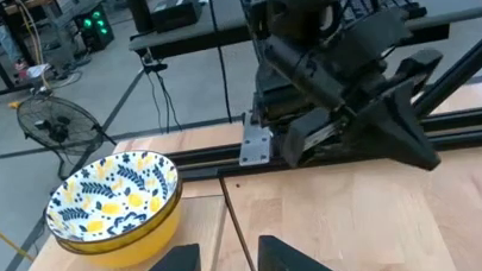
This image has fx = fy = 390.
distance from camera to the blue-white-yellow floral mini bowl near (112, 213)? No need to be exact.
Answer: 37 cm
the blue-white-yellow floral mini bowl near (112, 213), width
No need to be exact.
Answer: 11 cm
